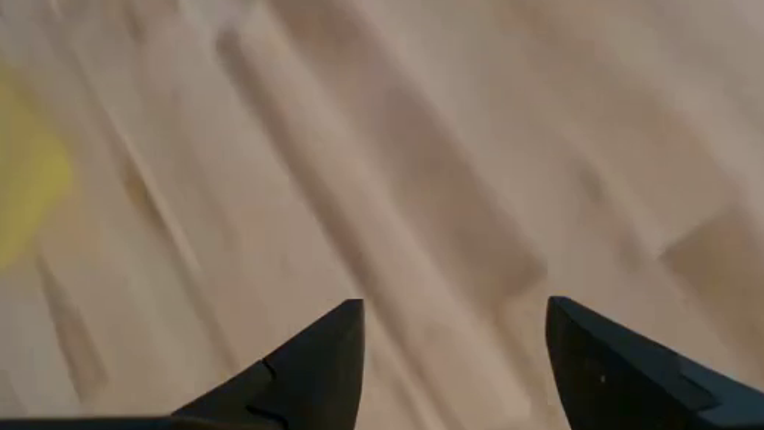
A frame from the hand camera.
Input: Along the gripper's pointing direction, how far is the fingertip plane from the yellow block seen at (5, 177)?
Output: Approximately 18.8 cm.
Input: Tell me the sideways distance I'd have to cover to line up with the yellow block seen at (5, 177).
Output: 26.3 cm left.
